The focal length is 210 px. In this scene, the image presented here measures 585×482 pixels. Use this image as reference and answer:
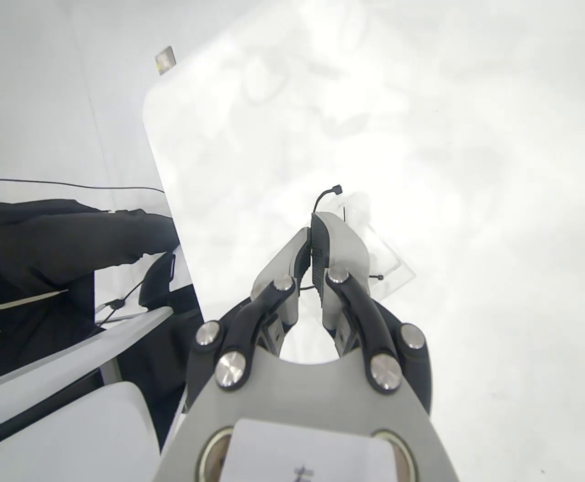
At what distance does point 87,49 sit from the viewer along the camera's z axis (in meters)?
1.242

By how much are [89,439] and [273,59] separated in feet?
1.485

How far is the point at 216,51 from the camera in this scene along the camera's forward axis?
0.834 feet

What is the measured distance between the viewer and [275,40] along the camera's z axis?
236 millimetres

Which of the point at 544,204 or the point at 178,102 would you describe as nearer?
the point at 544,204

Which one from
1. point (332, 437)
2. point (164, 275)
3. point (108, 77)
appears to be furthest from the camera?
point (108, 77)

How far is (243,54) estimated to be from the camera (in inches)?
9.67

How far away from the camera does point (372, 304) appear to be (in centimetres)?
7.6

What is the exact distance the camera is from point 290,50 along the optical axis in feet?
0.758

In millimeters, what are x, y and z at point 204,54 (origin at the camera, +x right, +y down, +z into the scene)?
(-133, -216, 258)

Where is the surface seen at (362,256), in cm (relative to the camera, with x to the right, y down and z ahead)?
(2.4, 1.5, 9.6)

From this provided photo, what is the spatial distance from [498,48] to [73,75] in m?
2.134

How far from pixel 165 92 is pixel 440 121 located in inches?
13.24

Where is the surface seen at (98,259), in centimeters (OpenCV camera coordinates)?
(-58.0, 9.5, 55.7)

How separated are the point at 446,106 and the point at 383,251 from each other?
14.9cm

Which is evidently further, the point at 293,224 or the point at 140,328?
the point at 140,328

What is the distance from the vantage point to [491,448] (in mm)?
181

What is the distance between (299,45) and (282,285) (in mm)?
270

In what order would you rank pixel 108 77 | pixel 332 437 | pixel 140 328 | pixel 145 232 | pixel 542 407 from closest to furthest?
pixel 332 437
pixel 542 407
pixel 140 328
pixel 145 232
pixel 108 77

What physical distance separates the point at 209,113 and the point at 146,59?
1.412 m

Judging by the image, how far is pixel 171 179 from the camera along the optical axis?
0.272 metres

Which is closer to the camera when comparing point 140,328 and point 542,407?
point 542,407

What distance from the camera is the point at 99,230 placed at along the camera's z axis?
1.783ft
